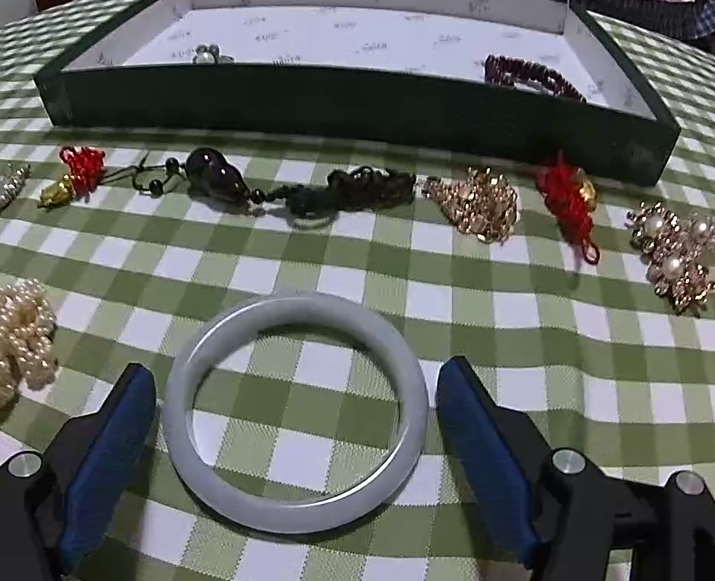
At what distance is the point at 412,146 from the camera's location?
20.1cm

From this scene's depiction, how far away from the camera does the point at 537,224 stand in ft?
0.564

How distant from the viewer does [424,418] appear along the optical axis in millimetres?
115

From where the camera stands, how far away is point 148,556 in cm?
9.3

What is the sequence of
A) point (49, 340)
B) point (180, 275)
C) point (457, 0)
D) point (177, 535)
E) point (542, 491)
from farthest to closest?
point (457, 0) → point (180, 275) → point (49, 340) → point (177, 535) → point (542, 491)

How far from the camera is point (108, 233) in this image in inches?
6.35

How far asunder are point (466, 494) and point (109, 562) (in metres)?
0.090

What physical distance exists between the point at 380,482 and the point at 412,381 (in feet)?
0.092

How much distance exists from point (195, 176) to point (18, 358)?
0.316 feet

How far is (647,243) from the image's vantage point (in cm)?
16.0

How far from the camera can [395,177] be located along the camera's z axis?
0.175 m

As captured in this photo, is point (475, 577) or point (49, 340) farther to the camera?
point (49, 340)

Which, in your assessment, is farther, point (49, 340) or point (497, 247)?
point (497, 247)

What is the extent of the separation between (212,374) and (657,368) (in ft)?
0.469

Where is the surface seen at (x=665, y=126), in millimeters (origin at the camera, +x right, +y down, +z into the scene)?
(140, -67, 164)

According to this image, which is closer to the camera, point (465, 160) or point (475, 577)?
point (475, 577)

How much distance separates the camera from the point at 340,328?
0.137 m

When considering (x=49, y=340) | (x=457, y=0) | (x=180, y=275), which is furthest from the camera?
(x=457, y=0)

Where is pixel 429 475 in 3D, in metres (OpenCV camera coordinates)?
(0.019, 0.047, 0.110)

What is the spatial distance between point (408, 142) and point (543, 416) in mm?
131

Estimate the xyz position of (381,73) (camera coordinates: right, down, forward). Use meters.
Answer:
(0.011, -0.086, 0.172)

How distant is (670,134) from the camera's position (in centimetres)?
16.7

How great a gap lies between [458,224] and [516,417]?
0.092 meters
